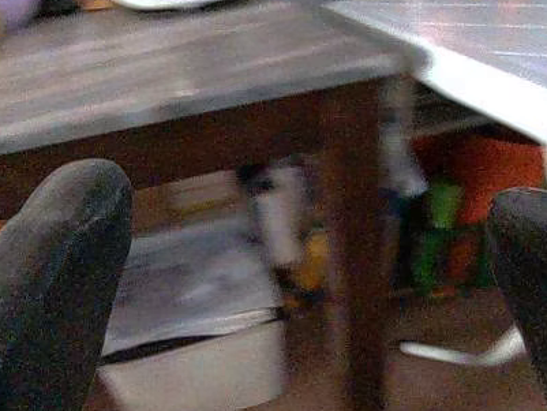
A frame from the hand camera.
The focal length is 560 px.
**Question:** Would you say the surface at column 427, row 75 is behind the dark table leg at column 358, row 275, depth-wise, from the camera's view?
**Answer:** No

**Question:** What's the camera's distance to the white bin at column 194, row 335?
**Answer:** Approximately 90.0 cm

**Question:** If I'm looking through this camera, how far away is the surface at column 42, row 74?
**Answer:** Approximately 61.4 cm

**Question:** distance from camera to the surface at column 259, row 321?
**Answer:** Approximately 92.1 cm

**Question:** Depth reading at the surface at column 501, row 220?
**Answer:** Approximately 9.9 cm

